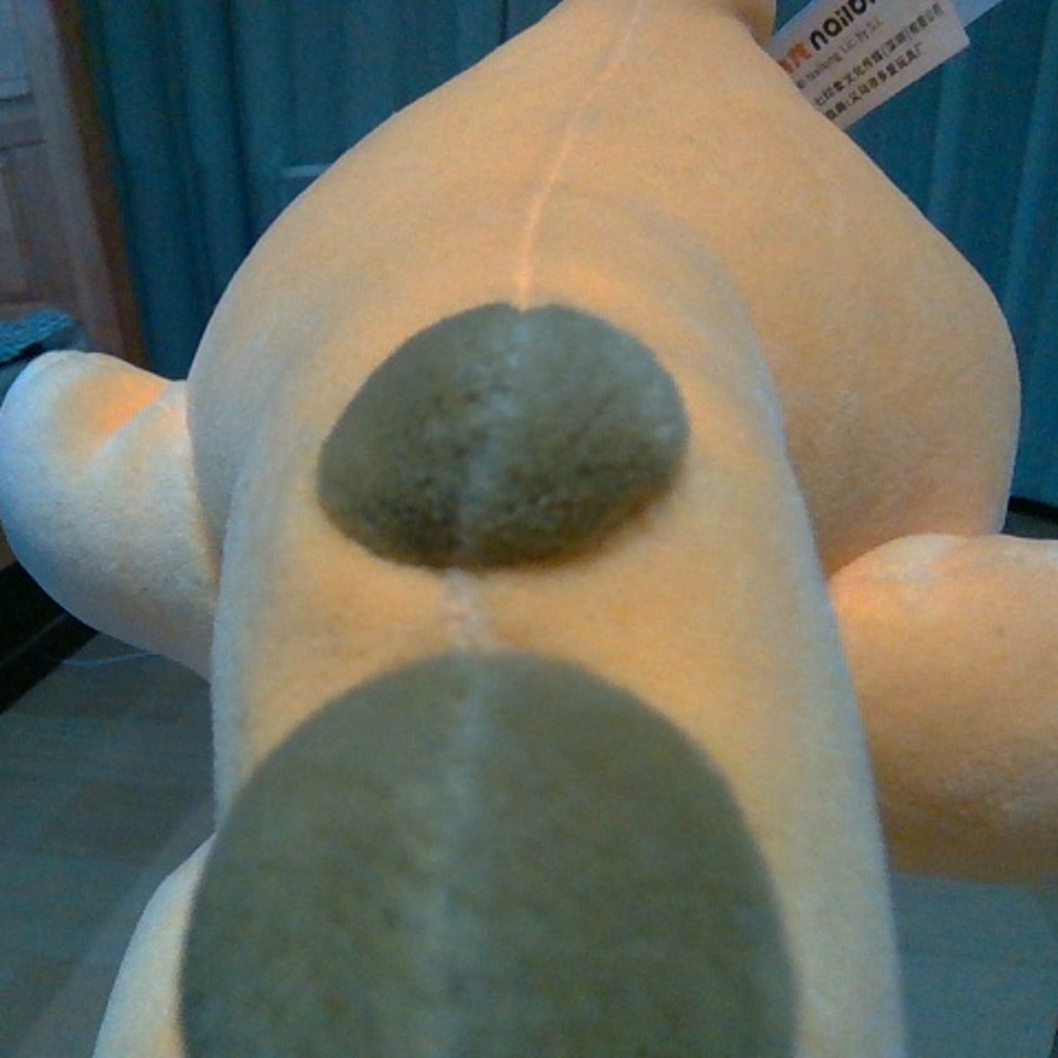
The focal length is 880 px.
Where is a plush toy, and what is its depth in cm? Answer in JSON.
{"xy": [585, 435], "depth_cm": 6.7}
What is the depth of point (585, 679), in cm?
6.5
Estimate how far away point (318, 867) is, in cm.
6.2
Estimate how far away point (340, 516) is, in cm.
7.4
